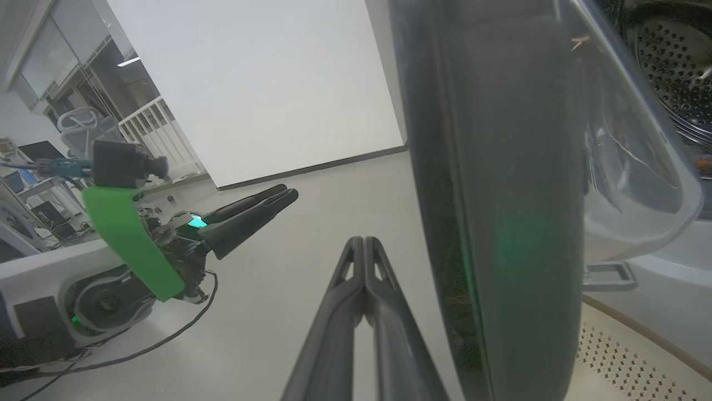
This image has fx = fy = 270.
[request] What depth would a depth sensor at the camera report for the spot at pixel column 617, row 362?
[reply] I'd estimate 41.7cm.
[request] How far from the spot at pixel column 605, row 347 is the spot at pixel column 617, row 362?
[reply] roughly 2.8cm
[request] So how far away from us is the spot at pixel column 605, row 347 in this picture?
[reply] Roughly 42.5cm.
